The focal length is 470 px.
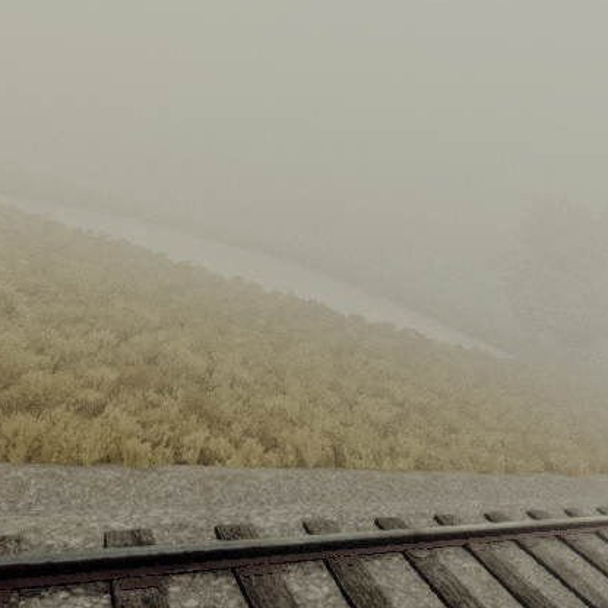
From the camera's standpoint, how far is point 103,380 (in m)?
8.48

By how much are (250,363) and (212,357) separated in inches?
38.1

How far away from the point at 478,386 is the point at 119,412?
14.0 meters

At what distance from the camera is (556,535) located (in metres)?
7.40

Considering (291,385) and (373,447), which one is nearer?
(373,447)

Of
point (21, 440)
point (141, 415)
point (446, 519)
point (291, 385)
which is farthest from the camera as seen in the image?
point (291, 385)

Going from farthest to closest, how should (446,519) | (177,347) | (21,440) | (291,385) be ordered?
(291,385) > (177,347) > (446,519) > (21,440)

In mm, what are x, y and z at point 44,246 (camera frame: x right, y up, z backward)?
(-9462, 2189, -17043)

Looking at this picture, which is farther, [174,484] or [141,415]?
[141,415]

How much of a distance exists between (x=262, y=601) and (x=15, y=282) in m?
9.96

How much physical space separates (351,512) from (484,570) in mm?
1686

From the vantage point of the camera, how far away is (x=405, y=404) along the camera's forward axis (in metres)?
13.2

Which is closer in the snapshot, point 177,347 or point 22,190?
point 177,347

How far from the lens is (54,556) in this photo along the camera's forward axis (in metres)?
3.88

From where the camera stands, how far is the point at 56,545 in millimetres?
4290

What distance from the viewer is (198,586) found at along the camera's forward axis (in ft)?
14.4

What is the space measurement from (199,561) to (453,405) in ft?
34.1

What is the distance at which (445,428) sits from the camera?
11.5 metres

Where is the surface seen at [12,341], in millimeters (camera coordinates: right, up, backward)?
(-4939, -580, -8127)

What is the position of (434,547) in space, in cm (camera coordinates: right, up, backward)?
(158, -288, -603)

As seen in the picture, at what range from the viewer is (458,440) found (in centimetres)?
1153

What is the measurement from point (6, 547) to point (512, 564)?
5704mm
